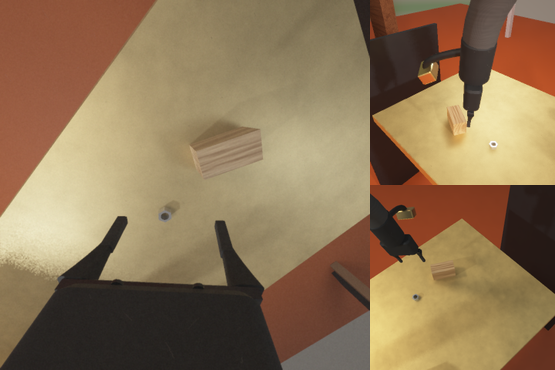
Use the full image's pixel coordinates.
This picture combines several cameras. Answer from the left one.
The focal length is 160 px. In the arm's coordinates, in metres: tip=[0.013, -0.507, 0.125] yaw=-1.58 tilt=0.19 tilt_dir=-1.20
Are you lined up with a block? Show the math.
Block: at (227, 151)
Where the gripper would land: (164, 172)
Offset right in the picture ≈ 0.070 m
Offset up in the picture ≈ 0.039 m
Picture right, in the arm's axes = (cos(yaw), sin(yaw)) = (cos(-1.58), sin(-1.58)) = (-0.009, -1.000)
Picture up, in the arm's axes = (-sin(yaw), cos(yaw)) = (1.000, -0.009)
Move = offset right × picture right + offset up × picture up = 0.070 × (-0.009, -1.000) + 0.039 × (1.000, -0.009) = (0.038, -0.070) m
Target = tip + move = (0.013, -0.507) + (0.038, -0.070) = (0.051, -0.577) m
Distance to move = √(0.038² + (-0.070)²) = 0.080 m
Lined up (within 0.02 m)? 0.080 ≥ 0.02, so no
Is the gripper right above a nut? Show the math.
Nut: at (164, 217)
Where the gripper would land: (164, 172)
Offset right in the picture ≈ 0.000 m
Offset up in the picture ≈ -0.073 m
Picture right, in the arm's axes = (cos(yaw), sin(yaw)) = (cos(-1.58), sin(-1.58)) = (-0.009, -1.000)
Picture up, in the arm's axes = (-sin(yaw), cos(yaw)) = (1.000, -0.009)
Move = offset right × picture right + offset up × picture up = 0.000 × (-0.009, -1.000) + (-0.073) × (1.000, -0.009) = (-0.073, 0.001) m
Target = tip + move = (0.013, -0.507) + (-0.073, 0.001) = (-0.060, -0.506) m
Distance to move = √((-0.073)² + 0.001²) = 0.073 m
Lined up (within 0.02 m)? 0.073 ≥ 0.02, so no
